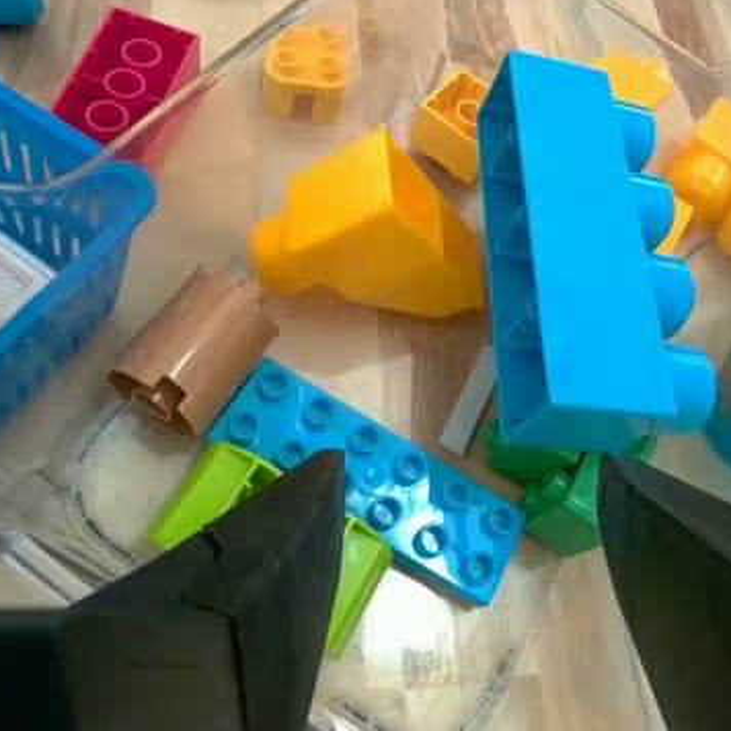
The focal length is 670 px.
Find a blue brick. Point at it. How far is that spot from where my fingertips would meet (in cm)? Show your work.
Where the fingertips would meet: pixel (476, 481), depth ≈ 10.9 cm
Blue brick: pixel (448, 526), depth ≈ 20.2 cm
Forward = object depth − fingertip depth = 20.2 − 10.9 = 9.3 cm
Right of the fingertips ≈ 0.1 cm
Down from the fingertips ≈ 3.0 cm
Straight-line distance = √(forward² + right² + down²) = √(9.3² + 0.1² + 3.0²) = 9.8 cm
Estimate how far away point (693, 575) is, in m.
0.076
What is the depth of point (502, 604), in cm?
21.0
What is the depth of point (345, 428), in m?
0.206
